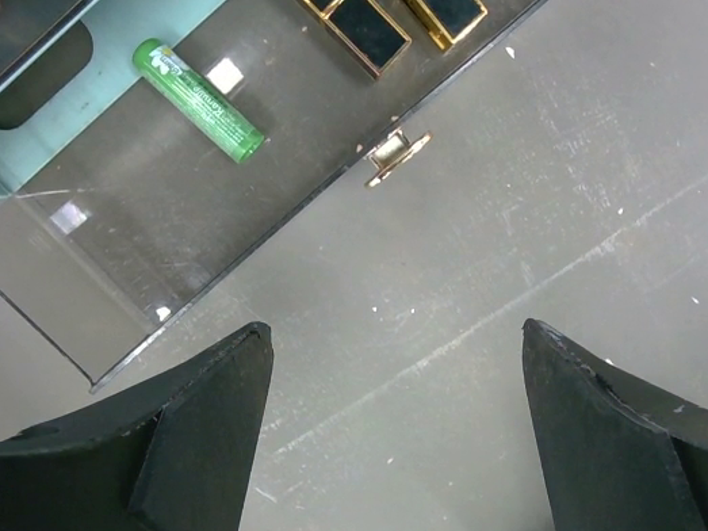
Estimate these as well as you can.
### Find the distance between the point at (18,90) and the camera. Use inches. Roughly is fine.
11

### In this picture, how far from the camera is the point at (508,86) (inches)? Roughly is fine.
11

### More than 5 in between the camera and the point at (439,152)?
yep

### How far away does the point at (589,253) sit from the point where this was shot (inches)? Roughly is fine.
11

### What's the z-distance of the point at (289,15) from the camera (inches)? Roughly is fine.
11

